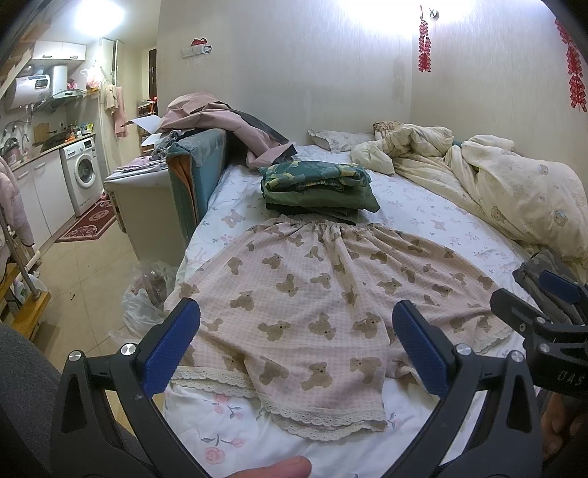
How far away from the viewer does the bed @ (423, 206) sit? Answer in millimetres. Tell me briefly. From the lens, the bed @ (423, 206) is about 691 millimetres away.
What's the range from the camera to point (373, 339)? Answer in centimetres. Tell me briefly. In this image, the depth of point (373, 339) is roughly 28.0 centimetres.
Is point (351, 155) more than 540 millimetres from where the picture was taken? Yes.
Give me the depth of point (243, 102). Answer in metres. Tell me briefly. The z-distance from the camera to point (243, 102) is 1.351 metres.
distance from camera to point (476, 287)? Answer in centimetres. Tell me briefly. Point (476, 287) sits 36.3 centimetres from the camera.
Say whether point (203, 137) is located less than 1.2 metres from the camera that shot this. Yes.
